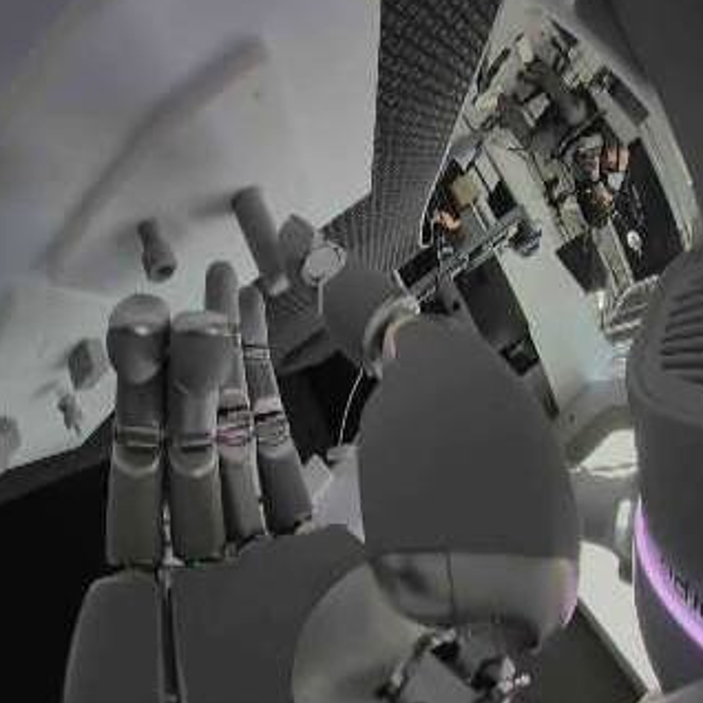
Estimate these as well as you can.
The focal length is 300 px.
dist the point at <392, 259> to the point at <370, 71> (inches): 15.8
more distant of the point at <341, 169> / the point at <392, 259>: point at <392, 259>
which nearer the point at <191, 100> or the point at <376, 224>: point at <191, 100>
